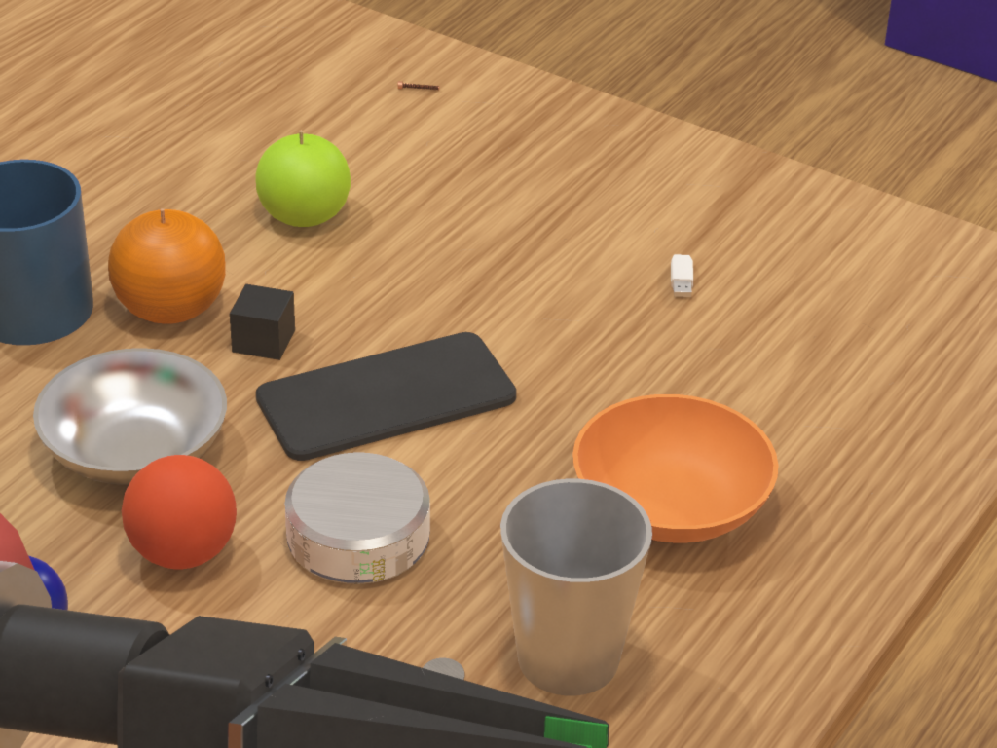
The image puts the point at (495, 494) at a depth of 137 centimeters.
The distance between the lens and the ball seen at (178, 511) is 127 centimeters.
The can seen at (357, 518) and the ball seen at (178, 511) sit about 10 centimeters from each other.
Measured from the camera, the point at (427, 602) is 130 centimeters away.
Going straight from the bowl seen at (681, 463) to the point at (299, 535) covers 25 centimeters.
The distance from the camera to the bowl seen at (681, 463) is 139 centimeters.
